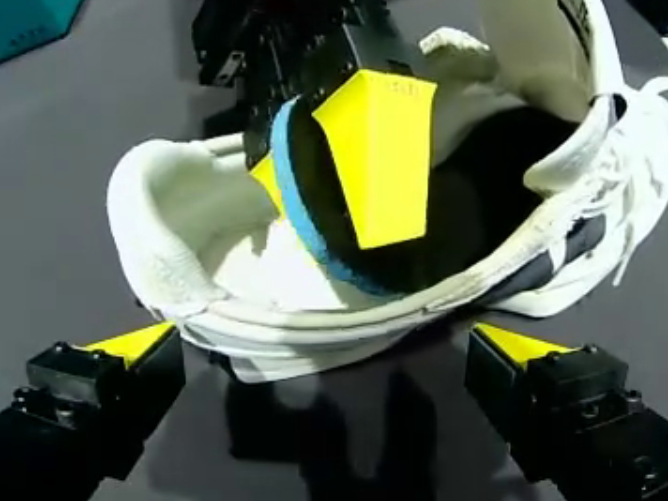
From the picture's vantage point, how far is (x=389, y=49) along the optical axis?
0.087 metres

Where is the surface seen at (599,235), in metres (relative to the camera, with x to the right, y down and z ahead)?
(0.113, -0.002, 0.143)

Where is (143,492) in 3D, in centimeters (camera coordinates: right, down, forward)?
(-9.9, 13.3, 16.5)

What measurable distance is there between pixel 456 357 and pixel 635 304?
0.393 feet

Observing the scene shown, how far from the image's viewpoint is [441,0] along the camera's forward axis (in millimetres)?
272

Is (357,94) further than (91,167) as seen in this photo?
No

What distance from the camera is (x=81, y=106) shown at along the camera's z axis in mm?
245

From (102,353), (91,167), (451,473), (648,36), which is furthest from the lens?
(648,36)

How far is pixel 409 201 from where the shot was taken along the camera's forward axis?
0.311 ft

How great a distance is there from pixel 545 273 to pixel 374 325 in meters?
0.076

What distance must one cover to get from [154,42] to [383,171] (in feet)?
0.905

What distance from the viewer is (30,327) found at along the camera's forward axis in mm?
193

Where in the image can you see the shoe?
[592,164]

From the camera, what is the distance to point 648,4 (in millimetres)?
830

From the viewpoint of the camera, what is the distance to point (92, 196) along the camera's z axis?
0.220 metres

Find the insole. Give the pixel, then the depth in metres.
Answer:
(310,209), 0.105 metres

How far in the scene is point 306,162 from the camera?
10.4 centimetres

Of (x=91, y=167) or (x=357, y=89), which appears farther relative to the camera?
(x=91, y=167)
